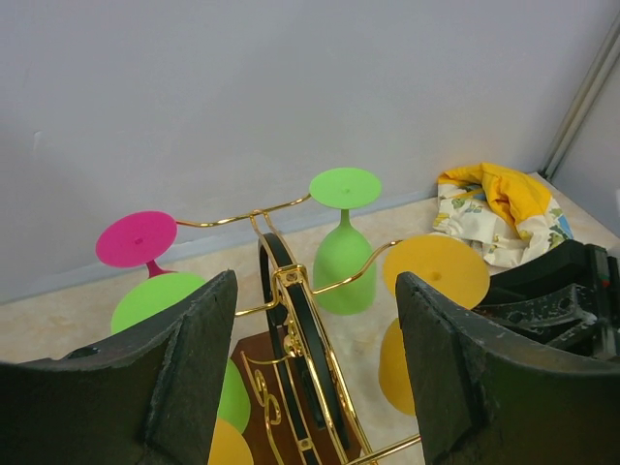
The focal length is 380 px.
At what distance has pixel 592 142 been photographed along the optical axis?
769mm

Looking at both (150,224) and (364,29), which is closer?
(150,224)

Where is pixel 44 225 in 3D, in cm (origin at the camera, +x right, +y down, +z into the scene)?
(-41.3, -1.2, 57.0)

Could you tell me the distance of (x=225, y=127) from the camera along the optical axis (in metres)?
0.564

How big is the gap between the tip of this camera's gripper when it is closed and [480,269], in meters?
0.170

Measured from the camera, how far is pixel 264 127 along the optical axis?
585mm

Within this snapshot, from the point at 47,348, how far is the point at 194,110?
15.92 inches

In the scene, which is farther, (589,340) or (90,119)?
(90,119)

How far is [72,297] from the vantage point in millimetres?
610

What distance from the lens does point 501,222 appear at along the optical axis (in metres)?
0.644

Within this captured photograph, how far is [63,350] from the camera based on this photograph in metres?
0.545

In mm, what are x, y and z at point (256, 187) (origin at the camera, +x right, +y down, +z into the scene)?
(-102, -79, 658)

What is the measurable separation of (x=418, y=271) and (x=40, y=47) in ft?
1.560

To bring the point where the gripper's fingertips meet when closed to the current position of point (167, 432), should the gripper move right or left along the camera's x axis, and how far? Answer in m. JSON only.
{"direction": "left", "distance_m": 0.033}

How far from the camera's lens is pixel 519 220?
24.64 inches

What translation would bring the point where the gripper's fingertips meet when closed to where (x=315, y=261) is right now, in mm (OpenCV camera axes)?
(-1, 16, 325)

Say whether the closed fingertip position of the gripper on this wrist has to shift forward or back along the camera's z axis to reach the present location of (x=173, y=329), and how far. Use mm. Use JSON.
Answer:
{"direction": "back", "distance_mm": 59}

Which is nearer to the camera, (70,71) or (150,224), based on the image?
(150,224)

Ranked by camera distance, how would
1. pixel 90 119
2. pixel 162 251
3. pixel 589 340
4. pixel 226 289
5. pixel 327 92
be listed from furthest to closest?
pixel 327 92, pixel 90 119, pixel 162 251, pixel 589 340, pixel 226 289

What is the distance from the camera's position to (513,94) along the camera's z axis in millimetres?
704

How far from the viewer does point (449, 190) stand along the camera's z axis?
75.9 centimetres

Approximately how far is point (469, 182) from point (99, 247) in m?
0.661

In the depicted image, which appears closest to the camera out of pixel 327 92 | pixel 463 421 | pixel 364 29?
pixel 463 421

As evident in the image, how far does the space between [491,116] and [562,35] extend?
0.167 meters

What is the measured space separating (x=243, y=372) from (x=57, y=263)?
0.379 metres

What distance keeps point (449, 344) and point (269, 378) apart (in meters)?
0.454

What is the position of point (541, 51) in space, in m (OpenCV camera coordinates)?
(0.398, -0.319, 0.659)
